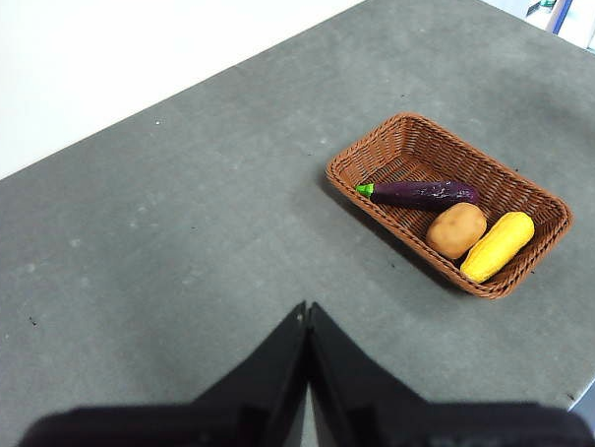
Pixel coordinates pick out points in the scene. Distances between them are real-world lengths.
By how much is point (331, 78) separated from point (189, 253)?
0.457 meters

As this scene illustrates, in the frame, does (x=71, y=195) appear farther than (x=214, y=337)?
Yes

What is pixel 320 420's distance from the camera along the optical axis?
10.3 centimetres

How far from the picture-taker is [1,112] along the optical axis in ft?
2.250

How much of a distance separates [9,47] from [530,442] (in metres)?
0.775

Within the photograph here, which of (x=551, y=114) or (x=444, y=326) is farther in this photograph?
(x=551, y=114)

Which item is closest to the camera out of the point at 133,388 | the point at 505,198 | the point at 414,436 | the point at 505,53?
the point at 414,436

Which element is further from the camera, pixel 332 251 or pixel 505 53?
pixel 505 53

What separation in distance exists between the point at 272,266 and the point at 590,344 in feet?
1.339

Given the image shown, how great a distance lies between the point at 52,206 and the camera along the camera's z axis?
0.710 meters

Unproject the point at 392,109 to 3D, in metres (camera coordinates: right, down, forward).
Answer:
(0.173, -0.207, 0.811)

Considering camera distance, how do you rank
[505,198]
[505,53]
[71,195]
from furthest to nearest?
[505,53]
[71,195]
[505,198]

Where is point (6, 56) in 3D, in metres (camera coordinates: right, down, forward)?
(-0.410, -0.235, 0.641)

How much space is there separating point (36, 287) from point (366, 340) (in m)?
0.451

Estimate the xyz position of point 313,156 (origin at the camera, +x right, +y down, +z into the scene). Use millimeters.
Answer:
(27, -113, 749)

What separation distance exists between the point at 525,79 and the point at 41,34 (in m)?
0.821

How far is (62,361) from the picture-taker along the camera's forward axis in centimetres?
55.5

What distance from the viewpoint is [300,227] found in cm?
65.9

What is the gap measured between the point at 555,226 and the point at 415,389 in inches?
10.36

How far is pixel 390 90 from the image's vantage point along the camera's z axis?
845 mm

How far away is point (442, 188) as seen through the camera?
0.626 meters

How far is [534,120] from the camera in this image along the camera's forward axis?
77.3 cm

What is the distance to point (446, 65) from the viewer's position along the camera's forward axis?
0.881 meters
